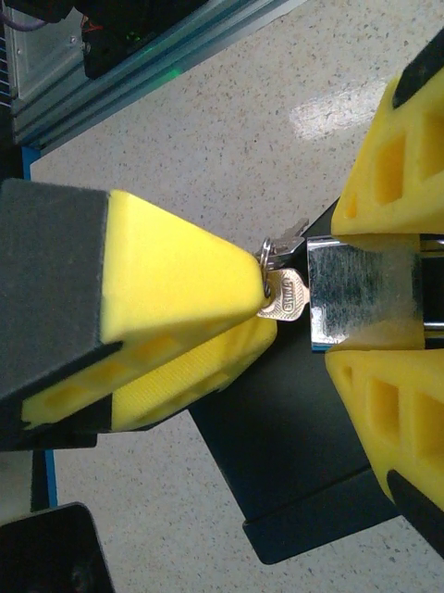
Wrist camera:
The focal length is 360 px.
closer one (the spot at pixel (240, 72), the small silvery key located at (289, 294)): the small silvery key located at (289, 294)
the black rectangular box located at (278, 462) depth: 12.3 centimeters
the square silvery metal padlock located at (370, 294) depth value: 8.4 centimeters
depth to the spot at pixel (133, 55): 41.9 centimeters
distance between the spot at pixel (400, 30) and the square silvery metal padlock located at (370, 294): 26.8 centimeters
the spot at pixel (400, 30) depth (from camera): 25.2 centimeters
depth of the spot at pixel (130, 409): 11.5 centimeters
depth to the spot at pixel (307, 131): 29.5 centimeters
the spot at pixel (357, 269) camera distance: 8.5 centimeters
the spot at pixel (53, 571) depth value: 10.3 centimeters
